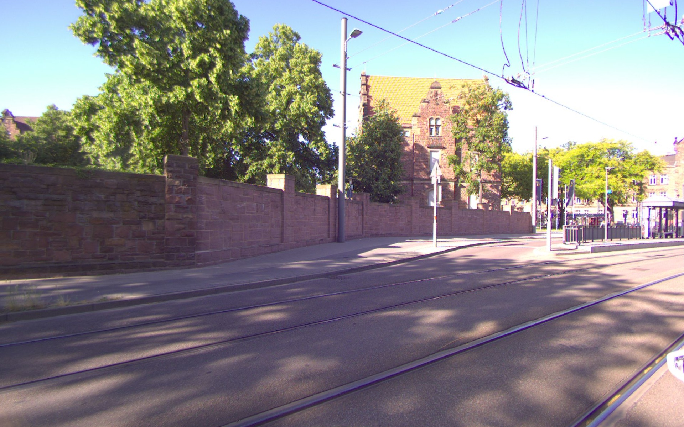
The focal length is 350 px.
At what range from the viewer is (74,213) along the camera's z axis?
7784mm

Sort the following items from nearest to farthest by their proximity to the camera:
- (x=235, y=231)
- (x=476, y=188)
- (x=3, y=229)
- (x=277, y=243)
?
(x=3, y=229) → (x=235, y=231) → (x=277, y=243) → (x=476, y=188)

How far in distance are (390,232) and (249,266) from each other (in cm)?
1486

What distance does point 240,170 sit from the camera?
119 feet

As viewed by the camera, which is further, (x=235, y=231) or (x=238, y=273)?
(x=235, y=231)

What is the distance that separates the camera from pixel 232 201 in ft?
34.3

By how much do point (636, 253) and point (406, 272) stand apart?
41.2 feet

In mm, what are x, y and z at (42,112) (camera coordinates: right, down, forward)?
(-51319, -16843, 59653)

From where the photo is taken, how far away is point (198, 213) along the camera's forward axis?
9.25m

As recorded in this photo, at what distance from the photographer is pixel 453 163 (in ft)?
130

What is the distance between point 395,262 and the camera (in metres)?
11.4

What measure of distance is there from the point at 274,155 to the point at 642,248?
26.7 meters

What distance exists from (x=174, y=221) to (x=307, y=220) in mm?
6682

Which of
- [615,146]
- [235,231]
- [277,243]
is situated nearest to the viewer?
[235,231]

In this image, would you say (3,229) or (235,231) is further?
(235,231)

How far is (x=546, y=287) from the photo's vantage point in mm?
7598

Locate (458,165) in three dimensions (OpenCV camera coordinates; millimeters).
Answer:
(12766, -5432, 39397)

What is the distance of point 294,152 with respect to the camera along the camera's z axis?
32.9m

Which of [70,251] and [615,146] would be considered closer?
[70,251]

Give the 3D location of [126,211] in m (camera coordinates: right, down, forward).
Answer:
(-5.18, -0.12, 8.34)

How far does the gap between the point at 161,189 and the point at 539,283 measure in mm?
9374

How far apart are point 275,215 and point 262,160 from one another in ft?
68.9

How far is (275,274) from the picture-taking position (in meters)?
8.28
